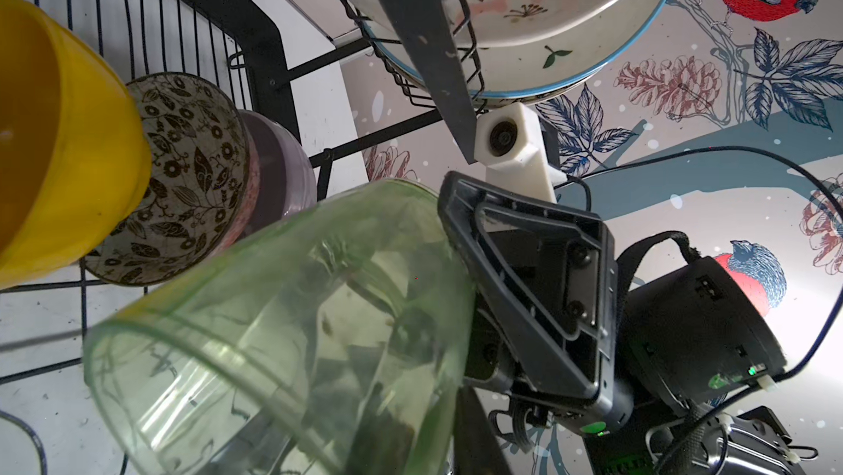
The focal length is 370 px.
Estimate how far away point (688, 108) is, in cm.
66.4
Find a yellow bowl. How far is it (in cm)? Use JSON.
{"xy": [26, 108], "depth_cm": 16.6}
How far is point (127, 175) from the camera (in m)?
0.15
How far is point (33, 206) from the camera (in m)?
0.12
